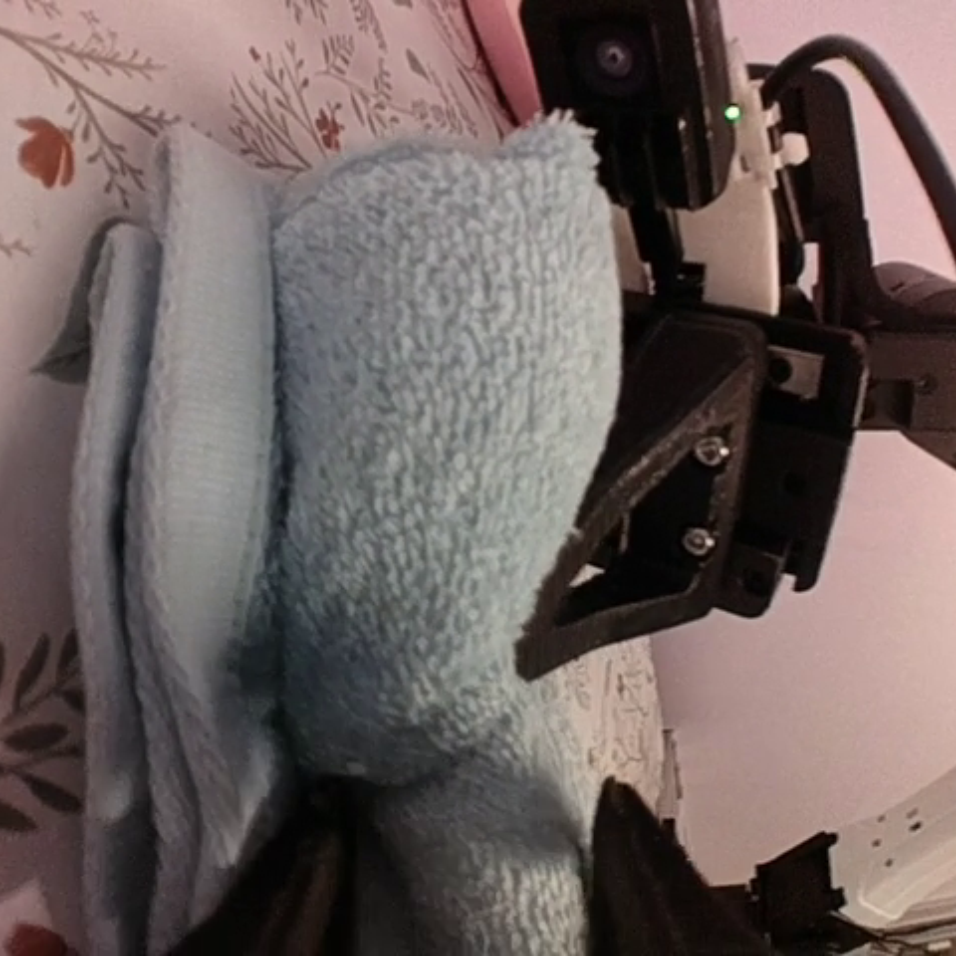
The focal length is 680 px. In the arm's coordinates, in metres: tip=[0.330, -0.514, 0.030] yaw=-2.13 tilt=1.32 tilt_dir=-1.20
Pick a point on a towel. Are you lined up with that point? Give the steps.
Towel: at (351, 393)
Spot straight below the gripper: (290, 799)
Error right in the image ≈ -0.044 m (as if seen from straight overhead; perspective puts the point's pixel right of the landing spot)
Error up in the image ≈ 0.047 m
Image right, in the arm's axes = (cos(yaw), sin(yaw)) = (cos(-2.13), sin(-2.13)) = (-0.531, -0.848)
Image up, in the arm's axes = (-sin(yaw), cos(yaw)) = (0.848, -0.531)
Move = error right × image right + error up × image up = -0.044 × (-0.531, -0.848) + 0.047 × (0.848, -0.531) = (0.063, 0.012) m
Goal = tip + move = (0.330, -0.514) + (0.063, 0.012) = (0.393, -0.502) m
Length of the move = √(0.063² + 0.012²) = 0.064 m
Lined up (within 0.02 m)? 0.064 ≥ 0.02, so no
